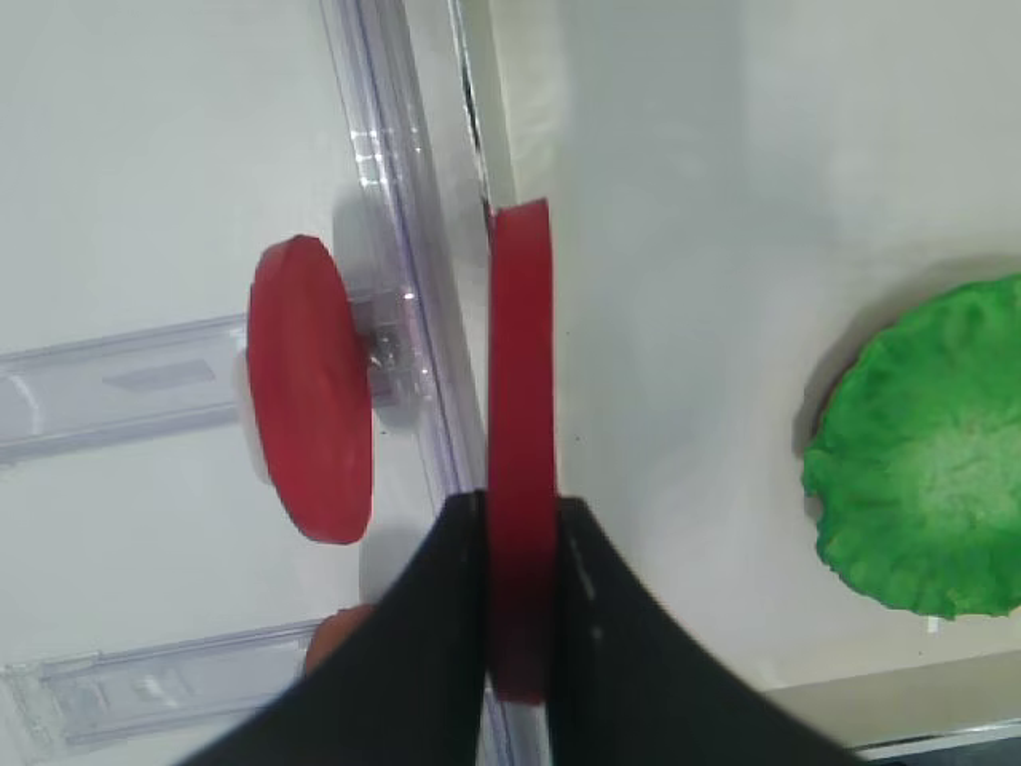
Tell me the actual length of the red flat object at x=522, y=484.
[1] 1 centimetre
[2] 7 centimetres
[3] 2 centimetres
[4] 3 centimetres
[2]

